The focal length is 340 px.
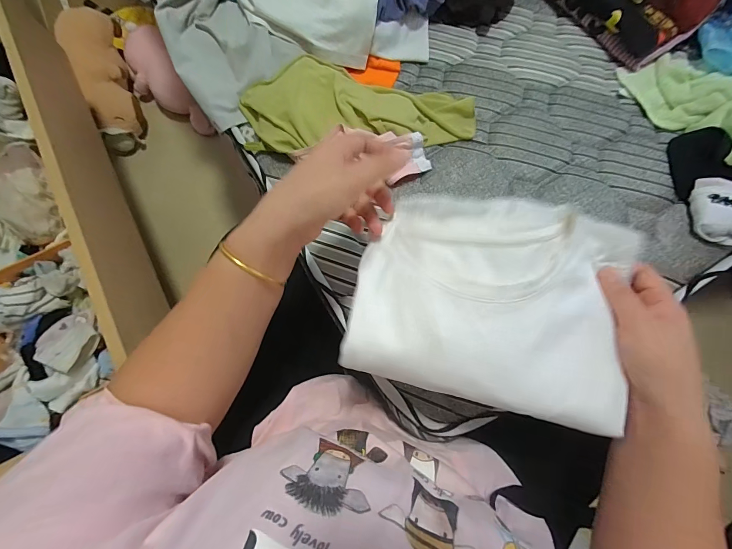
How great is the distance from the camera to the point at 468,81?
54.6cm

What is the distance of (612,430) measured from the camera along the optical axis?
12.14 inches

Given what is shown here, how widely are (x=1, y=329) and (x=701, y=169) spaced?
1038mm

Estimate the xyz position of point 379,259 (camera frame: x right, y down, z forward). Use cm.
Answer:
(1.4, -1.5, 33.6)

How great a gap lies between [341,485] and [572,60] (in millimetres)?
714

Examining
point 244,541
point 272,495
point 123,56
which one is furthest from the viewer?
point 123,56

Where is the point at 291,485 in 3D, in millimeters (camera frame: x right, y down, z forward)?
(-48, 137, 221)

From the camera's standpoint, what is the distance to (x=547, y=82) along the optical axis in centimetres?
55.4

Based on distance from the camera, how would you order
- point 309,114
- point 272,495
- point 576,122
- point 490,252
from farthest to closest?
point 576,122 → point 309,114 → point 490,252 → point 272,495

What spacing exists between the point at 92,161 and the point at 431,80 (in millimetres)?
615

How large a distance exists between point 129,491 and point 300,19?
587 millimetres

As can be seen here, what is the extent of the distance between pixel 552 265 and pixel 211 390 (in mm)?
328

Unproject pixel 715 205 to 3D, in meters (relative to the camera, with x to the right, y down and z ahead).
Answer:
(0.475, -0.094, 0.462)

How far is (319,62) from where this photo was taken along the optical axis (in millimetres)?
507

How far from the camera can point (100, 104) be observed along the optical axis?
971mm

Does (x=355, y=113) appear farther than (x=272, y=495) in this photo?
Yes

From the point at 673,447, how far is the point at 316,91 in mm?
560

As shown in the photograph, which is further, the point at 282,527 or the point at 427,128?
the point at 427,128

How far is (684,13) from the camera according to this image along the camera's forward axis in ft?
1.826

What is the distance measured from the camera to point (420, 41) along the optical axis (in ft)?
1.837

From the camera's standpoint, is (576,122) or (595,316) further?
(576,122)

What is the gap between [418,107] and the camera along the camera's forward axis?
1.649 feet

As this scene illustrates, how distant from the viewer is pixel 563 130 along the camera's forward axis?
0.524 meters
